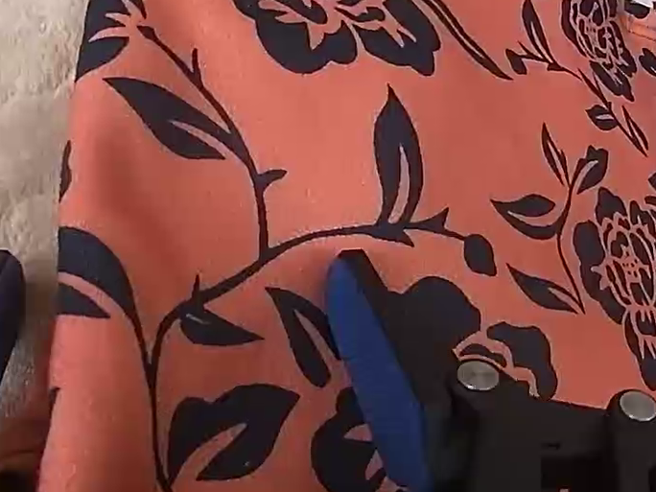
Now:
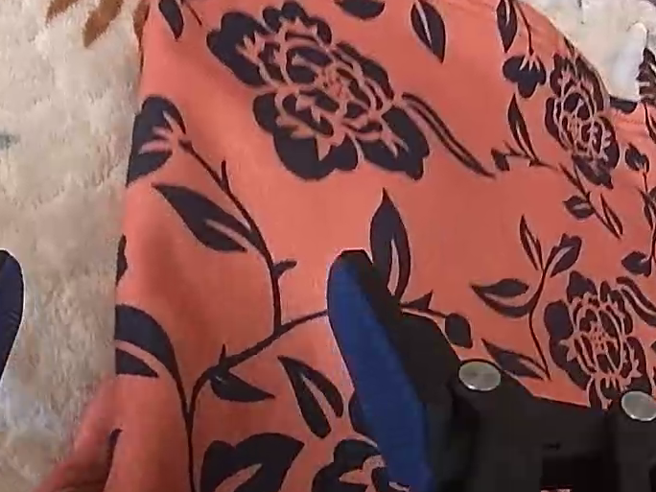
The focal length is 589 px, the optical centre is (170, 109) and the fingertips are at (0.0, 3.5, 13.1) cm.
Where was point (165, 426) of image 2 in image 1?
[121, 381]
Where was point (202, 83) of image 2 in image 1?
out of view
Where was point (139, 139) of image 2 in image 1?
[92, 26]
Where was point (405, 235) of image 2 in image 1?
[415, 140]
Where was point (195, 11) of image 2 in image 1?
out of view
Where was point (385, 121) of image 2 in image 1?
[387, 8]
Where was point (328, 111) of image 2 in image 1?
out of view
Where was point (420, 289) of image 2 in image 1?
[434, 205]
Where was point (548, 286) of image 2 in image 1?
[575, 204]
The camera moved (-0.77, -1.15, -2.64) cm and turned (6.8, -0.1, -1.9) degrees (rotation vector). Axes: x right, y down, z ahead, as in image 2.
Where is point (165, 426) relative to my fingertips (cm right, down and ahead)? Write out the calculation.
In image 1: (121, 381)
Lens distortion: large, but it mostly cancels out here
Corrected for the turn = (121, 381) rotated by (-6.8, 0.1, 1.9) degrees = (108, 469)
Shift in x = 108 − 165 = -57 px
Pixels from centre = 108 − 170 = -62 px
Depth = (focal length × move right − pixels from centre × move ahead) ÷ shift = (589 × (-0.77) − (-62) × (-2.64)) ÷ (-57) = (-453.53 − 163.68) ÷ (-57) = -617.21 ÷ (-57) = 10.8 cm
Right of the camera ≈ -0.1 cm
Down from the camera ≈ 6.5 cm
From the fingertips = (right, down, depth) − fingertips = (-0.1, 6.5, 10.8) − (0.0, 3.5, 13.1) = (-0.1, 3.0, -2.3) cm
Between the fingers? no
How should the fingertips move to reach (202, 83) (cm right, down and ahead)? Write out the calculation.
In image 1: out of view, so can't triangulate
Depth ≈ 16.5 cm
Right of the camera = (x − centre x) × depth ÷ focal length = (202 − 170) × 16.5 ÷ 589 = 0.9 cm
Down from the camera = (y − centre y) × depth ÷ focal length = (83 − 109) × 16.5 ÷ 589 = -0.7 cm
From the fingertips = (right, down, depth) − fingertips = (0.9, -0.7, 16.5) − (0.0, 3.5, 13.1) = (0.9, -4.2, 3.4) cm
Between the fingers? no
